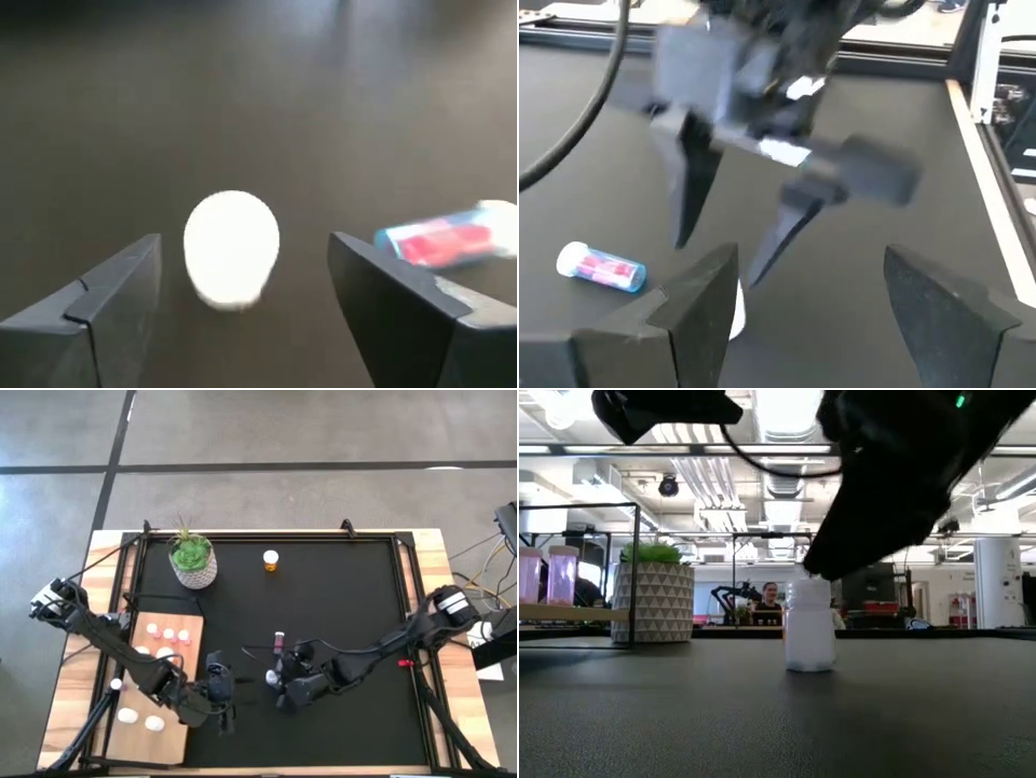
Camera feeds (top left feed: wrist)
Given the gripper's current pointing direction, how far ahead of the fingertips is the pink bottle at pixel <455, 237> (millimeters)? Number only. 47
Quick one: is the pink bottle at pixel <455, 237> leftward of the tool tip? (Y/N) N
